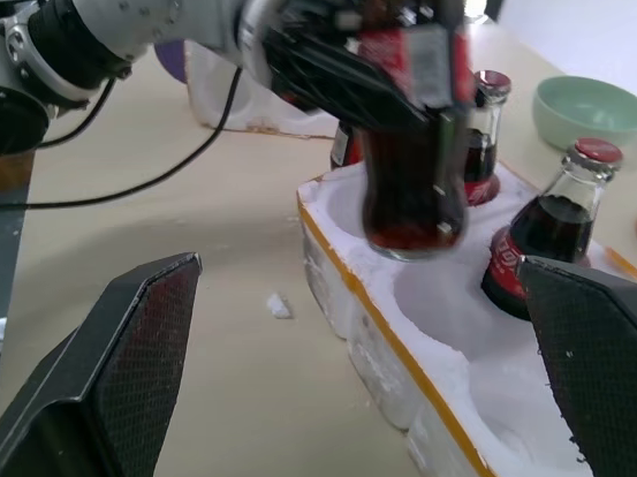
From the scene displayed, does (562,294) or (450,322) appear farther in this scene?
(450,322)

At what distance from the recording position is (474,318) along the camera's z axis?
309 mm

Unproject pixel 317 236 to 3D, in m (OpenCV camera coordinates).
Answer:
(-0.001, -0.001, 0.337)

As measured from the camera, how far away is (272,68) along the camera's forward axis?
0.757ft

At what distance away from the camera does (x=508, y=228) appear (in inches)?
12.36

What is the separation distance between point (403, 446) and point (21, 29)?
370mm

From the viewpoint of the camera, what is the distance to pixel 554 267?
0.298 feet

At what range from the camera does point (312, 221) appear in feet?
1.109

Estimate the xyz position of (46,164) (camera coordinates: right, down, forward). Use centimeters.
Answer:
(-30.9, -8.5, 49.6)

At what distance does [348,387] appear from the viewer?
34.3 cm

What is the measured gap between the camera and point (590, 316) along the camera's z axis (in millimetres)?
78

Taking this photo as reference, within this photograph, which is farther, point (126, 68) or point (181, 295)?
point (126, 68)

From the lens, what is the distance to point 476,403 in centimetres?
25.2

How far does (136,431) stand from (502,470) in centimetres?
20.9

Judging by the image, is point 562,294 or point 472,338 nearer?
point 562,294

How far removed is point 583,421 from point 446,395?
6.97 inches

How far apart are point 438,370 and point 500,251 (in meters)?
0.102
